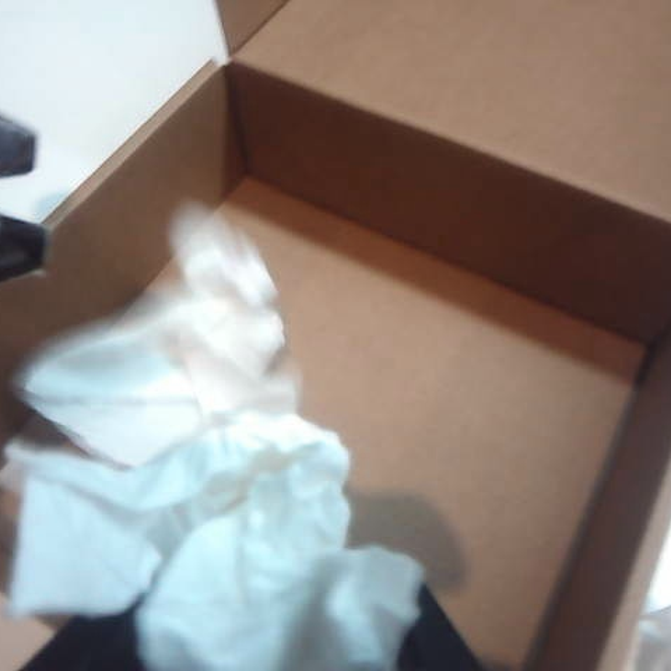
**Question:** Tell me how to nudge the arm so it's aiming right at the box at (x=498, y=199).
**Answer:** 6.5 cm to the right; 0.3 cm up

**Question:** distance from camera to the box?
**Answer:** around 23.0 cm

